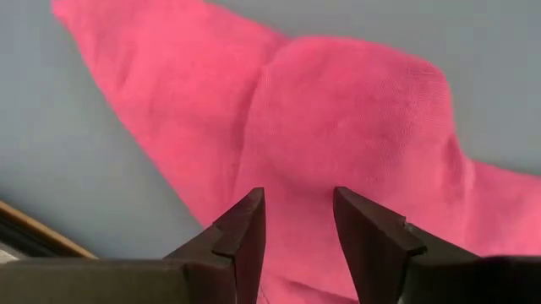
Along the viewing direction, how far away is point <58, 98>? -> roughly 153 millimetres
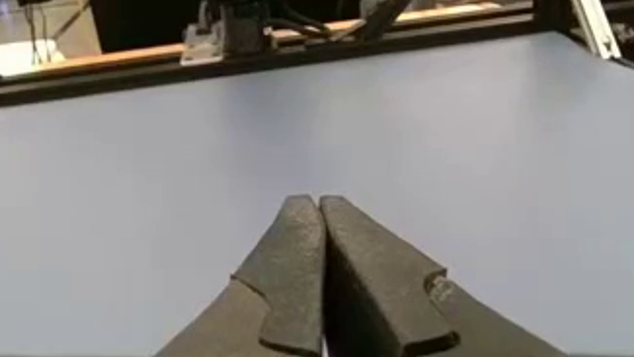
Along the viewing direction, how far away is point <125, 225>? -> roughly 458 millimetres
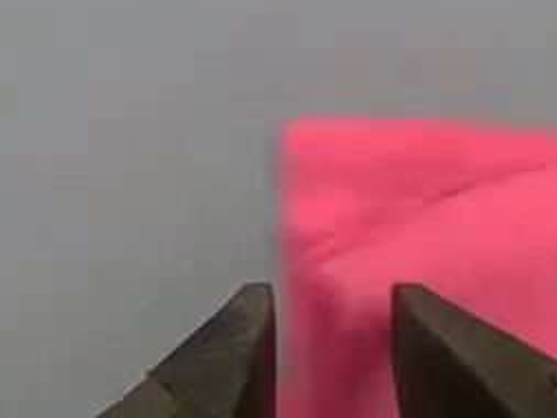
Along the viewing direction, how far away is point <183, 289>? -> roughly 137 millimetres
